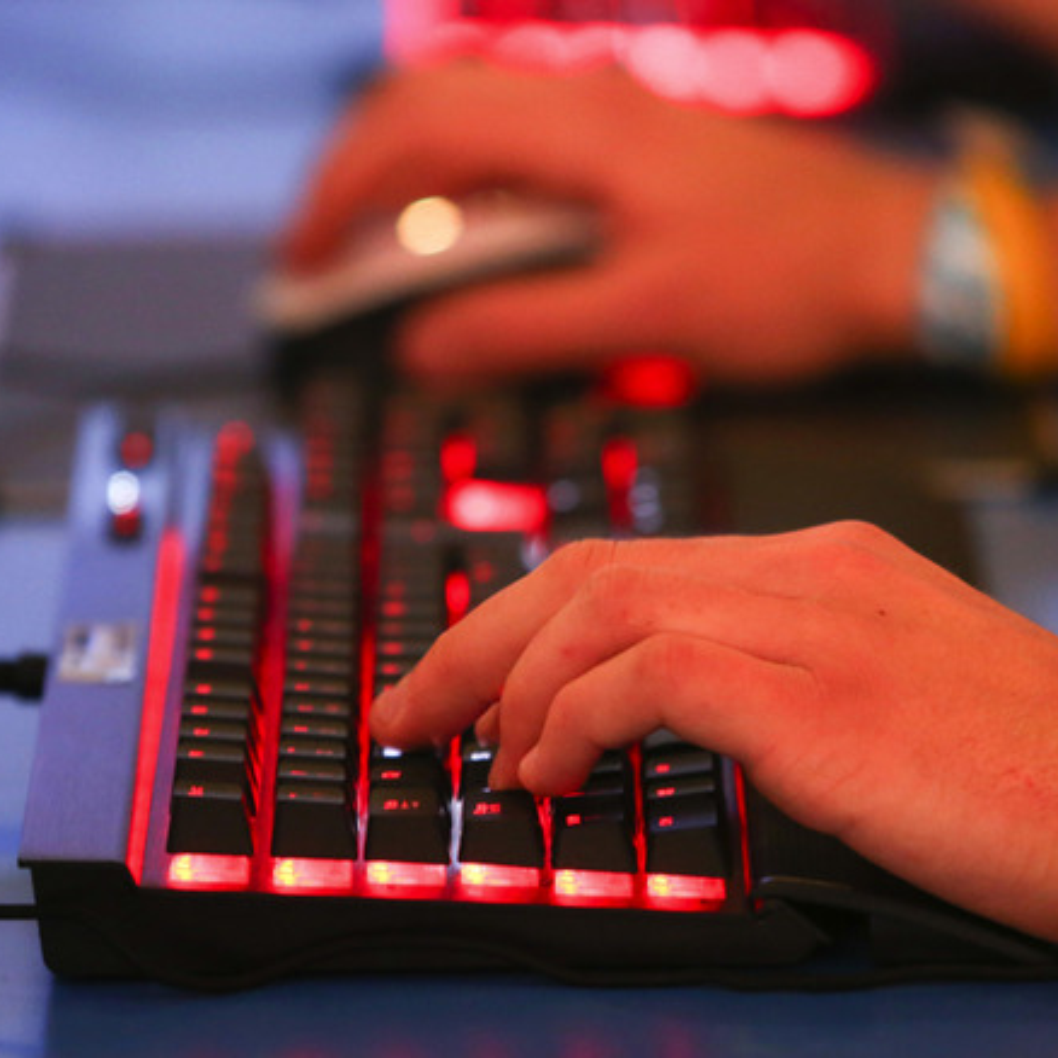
Figure out the length of the yellow wristband at pixel x=989, y=269. In centimeters, please. Just the number.
7.2
farther from camera: the mechanical keyboard at pixel x=334, y=614 or the yellow wristband at pixel x=989, y=269?
yellow wristband
